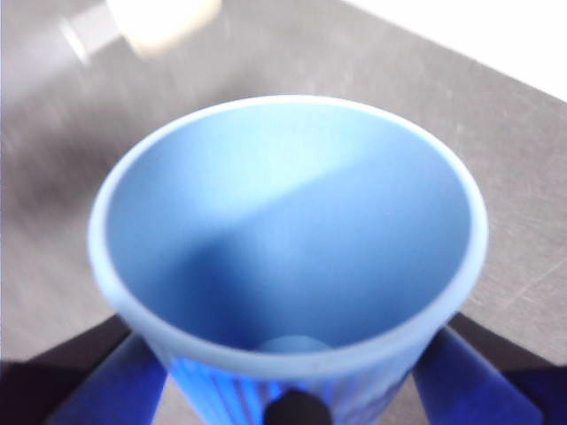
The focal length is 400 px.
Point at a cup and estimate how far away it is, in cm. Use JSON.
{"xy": [288, 243], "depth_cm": 13.6}
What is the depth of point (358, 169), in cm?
11.2
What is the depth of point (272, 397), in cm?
6.3
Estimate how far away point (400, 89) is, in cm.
57.7
